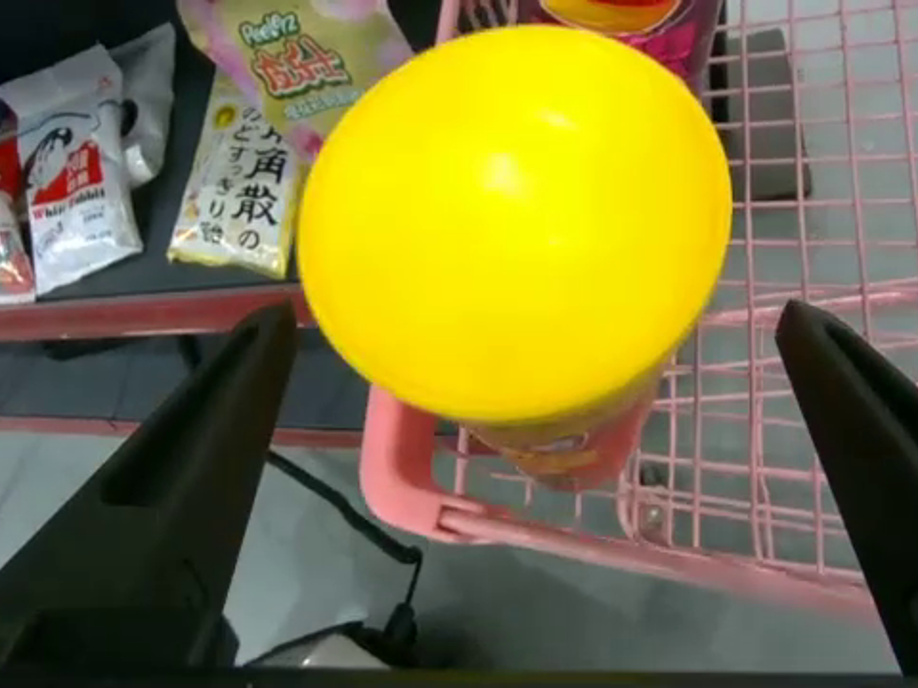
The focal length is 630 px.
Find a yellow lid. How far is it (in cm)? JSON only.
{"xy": [517, 211], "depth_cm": 8.3}
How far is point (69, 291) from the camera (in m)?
0.602
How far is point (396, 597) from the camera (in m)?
0.943
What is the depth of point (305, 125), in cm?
43.0
